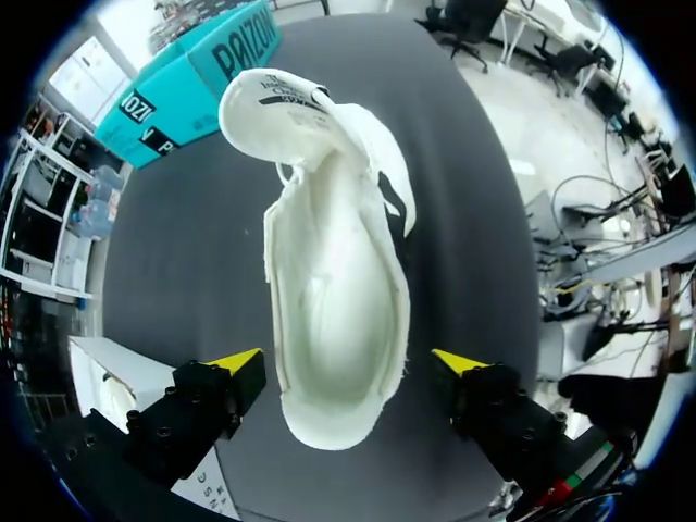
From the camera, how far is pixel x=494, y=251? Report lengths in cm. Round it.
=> 21 centimetres
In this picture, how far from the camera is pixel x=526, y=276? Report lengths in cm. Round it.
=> 20 centimetres
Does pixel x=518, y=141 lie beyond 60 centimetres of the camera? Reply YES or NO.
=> YES
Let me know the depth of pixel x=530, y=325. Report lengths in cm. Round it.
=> 19 centimetres
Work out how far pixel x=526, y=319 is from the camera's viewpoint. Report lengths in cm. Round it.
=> 19 centimetres
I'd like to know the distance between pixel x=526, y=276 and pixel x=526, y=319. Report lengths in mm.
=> 46 millimetres
